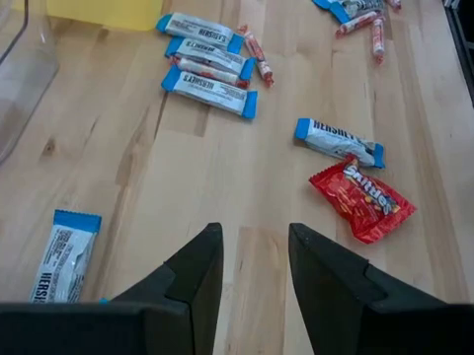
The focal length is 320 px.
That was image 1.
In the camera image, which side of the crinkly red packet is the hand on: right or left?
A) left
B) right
A) left
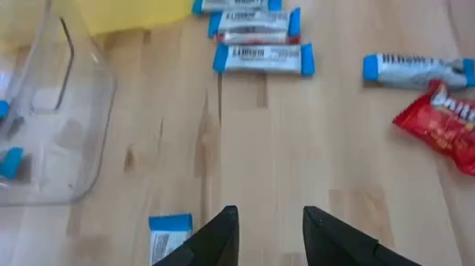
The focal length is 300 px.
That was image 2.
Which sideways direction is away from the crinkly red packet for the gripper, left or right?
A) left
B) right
A) left
